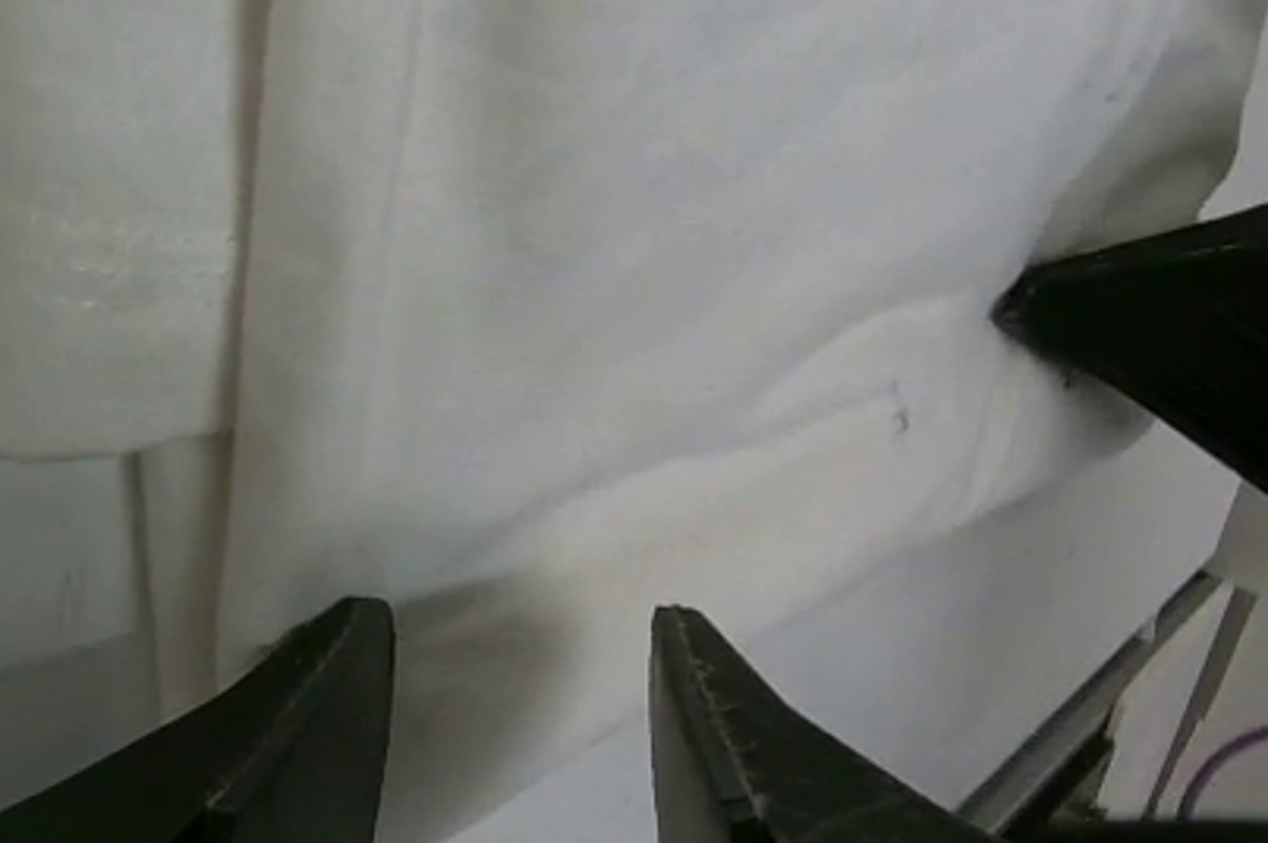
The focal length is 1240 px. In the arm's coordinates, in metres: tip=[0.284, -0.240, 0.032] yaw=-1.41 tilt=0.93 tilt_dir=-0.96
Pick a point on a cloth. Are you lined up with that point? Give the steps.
Cloth: pixel (662, 80)
Spot straight below the gripper: (412, 579)
Offset right in the picture: about 0.044 m
Offset up in the picture: about 0.056 m
Picture right, in the arm's axes = (cos(yaw), sin(yaw)) = (cos(-1.41), sin(-1.41)) = (0.160, -0.987)
Picture up, in the arm's axes = (-sin(yaw), cos(yaw)) = (0.987, 0.160)
Move = offset right * picture right + offset up * picture up = 0.044 * (0.160, -0.987) + 0.056 * (0.987, 0.160) = (0.062, -0.034) m
Target = tip + move = (0.284, -0.240) + (0.062, -0.034) = (0.346, -0.274) m
Distance to move = sqrt(0.062^2 + (-0.034)^2) = 0.071 m
Lined up (within 0.02 m)? 0.071 >= 0.02, so no
